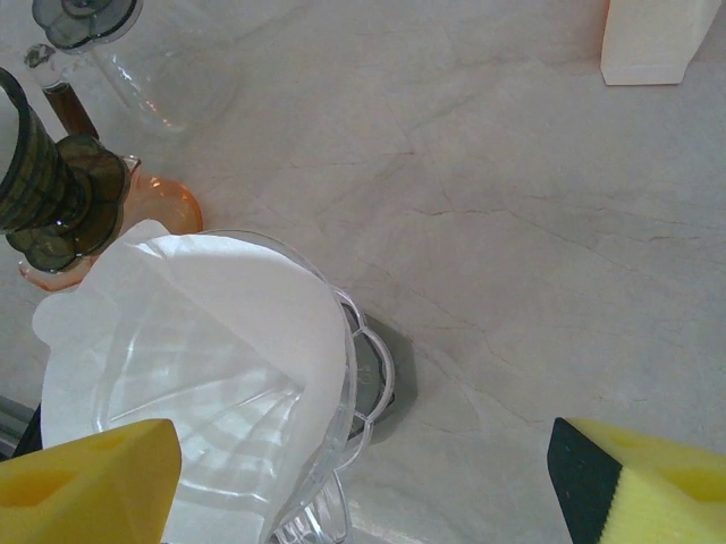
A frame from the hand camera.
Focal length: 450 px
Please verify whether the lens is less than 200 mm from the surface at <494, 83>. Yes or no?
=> no
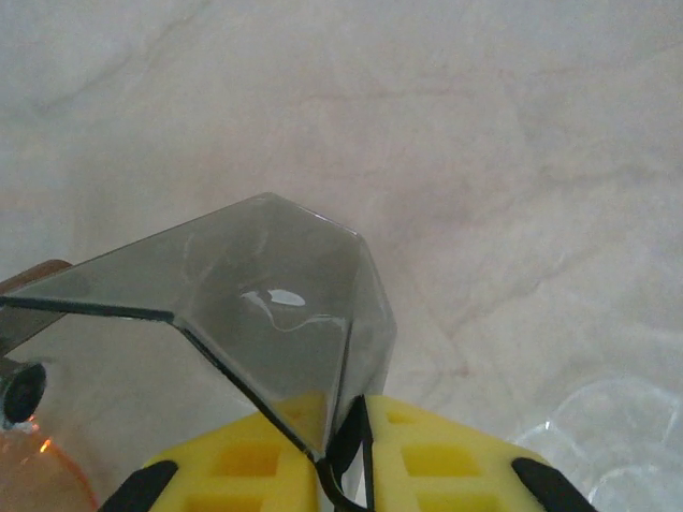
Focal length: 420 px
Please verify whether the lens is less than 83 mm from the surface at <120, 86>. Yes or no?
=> no
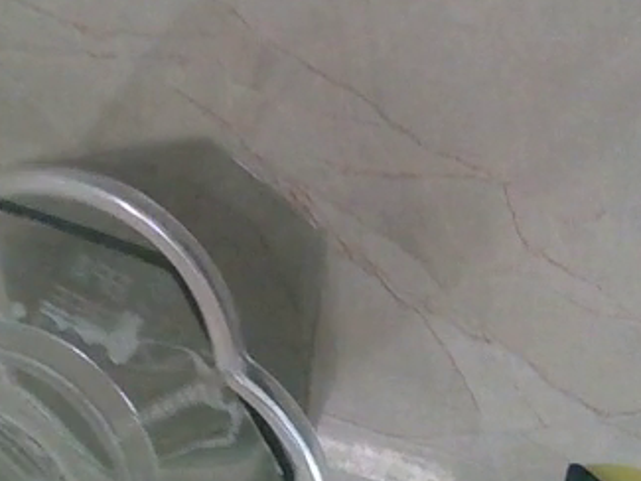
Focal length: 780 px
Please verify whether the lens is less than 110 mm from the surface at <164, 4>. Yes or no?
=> no
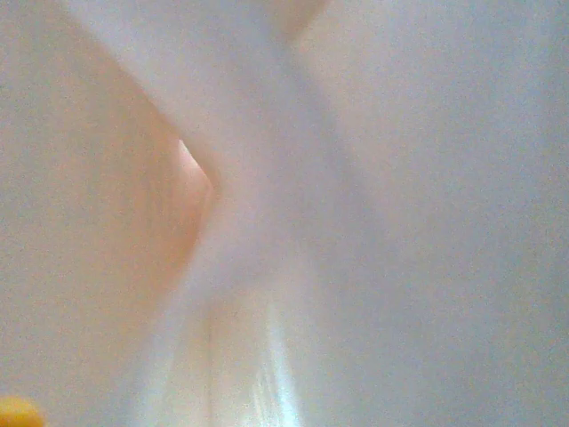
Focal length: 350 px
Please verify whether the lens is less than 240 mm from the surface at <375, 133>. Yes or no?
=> yes
